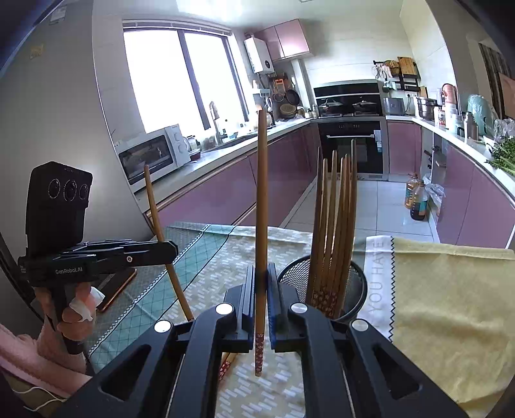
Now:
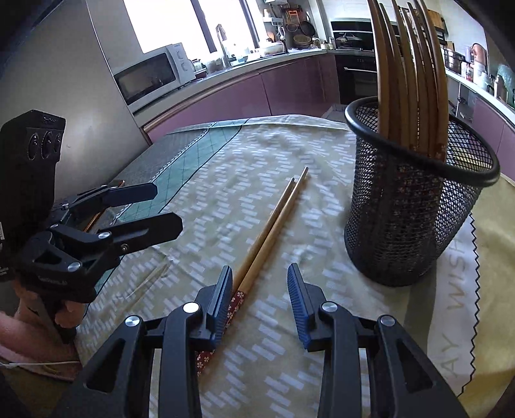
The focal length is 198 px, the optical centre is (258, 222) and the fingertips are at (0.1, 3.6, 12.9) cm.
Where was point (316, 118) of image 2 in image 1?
[285, 230]
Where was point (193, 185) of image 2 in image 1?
[195, 288]
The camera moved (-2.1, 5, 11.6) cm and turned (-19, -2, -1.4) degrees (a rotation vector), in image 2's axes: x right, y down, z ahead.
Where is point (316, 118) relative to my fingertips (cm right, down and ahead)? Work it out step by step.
Same point in image 1: (285, 230)
Lens distortion: too large to triangulate
Estimated depth ≈ 27.0 cm
Right of the camera ≈ 9.1 cm
Down from the camera ≈ -16.3 cm
Offset = (right, down, depth) - fingertips = (9.1, -16.3, 27.0) - (0.1, 3.6, 12.9) = (9.0, -19.9, 14.1) cm
Between the fingers? no
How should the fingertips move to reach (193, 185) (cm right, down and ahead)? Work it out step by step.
Same point in image 1: (195, 288)
Lens distortion: too large to triangulate
Estimated depth ≈ 24.5 cm
Right of the camera ≈ -8.5 cm
Down from the camera ≈ -4.9 cm
Offset = (right, down, depth) - fingertips = (-8.5, -4.9, 24.5) - (0.1, 3.6, 12.9) = (-8.6, -8.5, 11.6) cm
Between the fingers? no
